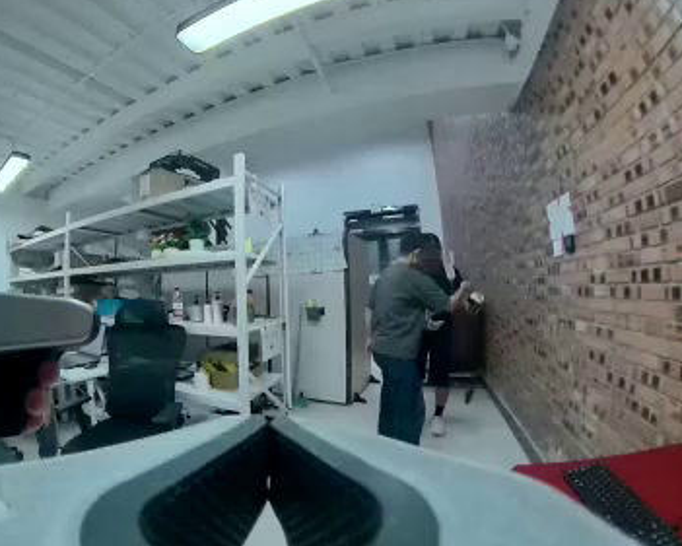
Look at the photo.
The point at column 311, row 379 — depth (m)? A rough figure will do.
2.96 m
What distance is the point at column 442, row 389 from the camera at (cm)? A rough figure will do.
248 cm
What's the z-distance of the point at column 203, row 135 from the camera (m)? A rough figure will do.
2.28 m
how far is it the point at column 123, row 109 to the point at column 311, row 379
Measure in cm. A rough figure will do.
322 cm
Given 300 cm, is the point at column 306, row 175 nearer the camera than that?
no
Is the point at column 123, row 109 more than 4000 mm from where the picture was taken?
no
